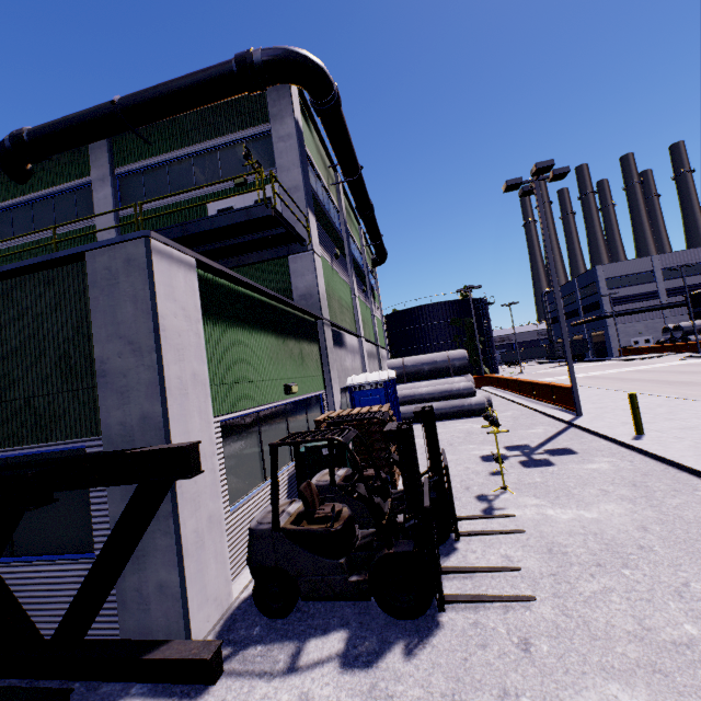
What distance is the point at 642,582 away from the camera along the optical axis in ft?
13.9

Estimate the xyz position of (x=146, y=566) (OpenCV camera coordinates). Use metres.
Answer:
(-2.46, 2.61, 4.22)

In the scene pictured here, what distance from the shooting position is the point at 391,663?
3.59 meters

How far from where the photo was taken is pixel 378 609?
443 centimetres

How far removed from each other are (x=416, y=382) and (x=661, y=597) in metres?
18.1

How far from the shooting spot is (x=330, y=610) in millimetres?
4547

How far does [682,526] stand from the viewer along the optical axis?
5.32m

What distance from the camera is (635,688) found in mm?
2979

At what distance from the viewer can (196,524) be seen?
14.7ft

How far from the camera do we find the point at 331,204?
19125 millimetres

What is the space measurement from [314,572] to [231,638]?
1.24m

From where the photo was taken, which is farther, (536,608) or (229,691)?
(536,608)

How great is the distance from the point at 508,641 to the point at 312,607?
7.90 ft

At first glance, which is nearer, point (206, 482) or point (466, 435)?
point (206, 482)

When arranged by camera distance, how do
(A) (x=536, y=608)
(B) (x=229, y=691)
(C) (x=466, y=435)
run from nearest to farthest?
1. (B) (x=229, y=691)
2. (A) (x=536, y=608)
3. (C) (x=466, y=435)

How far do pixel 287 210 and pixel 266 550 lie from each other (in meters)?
11.2

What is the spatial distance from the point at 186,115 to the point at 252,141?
3.10 m

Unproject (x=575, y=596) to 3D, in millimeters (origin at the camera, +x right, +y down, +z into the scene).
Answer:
(2677, 2924, 4168)

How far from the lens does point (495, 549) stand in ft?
17.8

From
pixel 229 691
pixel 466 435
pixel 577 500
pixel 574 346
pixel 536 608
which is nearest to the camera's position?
pixel 229 691

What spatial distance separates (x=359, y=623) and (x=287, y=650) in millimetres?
870

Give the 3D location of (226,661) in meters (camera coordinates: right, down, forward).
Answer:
(-1.40, 3.49, 3.94)

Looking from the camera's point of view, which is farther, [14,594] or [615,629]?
[14,594]
